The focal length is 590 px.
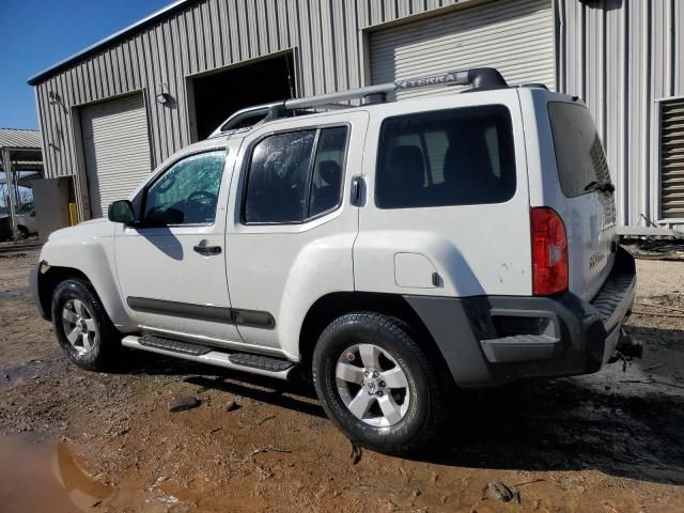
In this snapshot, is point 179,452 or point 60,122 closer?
point 179,452

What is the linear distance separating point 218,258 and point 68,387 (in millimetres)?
1951

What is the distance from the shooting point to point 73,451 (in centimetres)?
364

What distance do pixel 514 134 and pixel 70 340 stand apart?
4.19 metres

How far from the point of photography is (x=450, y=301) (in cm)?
293

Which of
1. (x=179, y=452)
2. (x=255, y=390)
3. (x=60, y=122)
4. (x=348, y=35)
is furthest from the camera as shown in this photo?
(x=60, y=122)

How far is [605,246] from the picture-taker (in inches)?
143

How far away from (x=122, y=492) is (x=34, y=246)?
19.2 m

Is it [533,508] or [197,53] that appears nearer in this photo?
[533,508]

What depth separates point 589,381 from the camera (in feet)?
14.1

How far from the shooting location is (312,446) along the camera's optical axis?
353 centimetres

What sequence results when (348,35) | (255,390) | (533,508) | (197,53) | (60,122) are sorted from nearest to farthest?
(533,508)
(255,390)
(348,35)
(197,53)
(60,122)

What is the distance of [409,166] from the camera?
3.22 meters

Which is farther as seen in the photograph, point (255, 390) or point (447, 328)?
point (255, 390)

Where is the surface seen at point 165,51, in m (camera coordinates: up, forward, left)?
(4.79, 13.70, 4.14)

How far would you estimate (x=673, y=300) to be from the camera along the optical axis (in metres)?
6.15

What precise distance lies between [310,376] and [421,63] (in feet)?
25.4

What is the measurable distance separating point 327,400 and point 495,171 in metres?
1.62

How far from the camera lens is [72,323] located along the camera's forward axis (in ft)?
16.9

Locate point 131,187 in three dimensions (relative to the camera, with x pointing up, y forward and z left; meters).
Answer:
(1.85, 15.74, 5.65)

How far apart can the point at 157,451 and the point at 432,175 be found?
91.5 inches

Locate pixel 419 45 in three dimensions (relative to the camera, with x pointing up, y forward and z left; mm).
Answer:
(3683, 10211, -1352)

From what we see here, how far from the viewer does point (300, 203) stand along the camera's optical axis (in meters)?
3.59
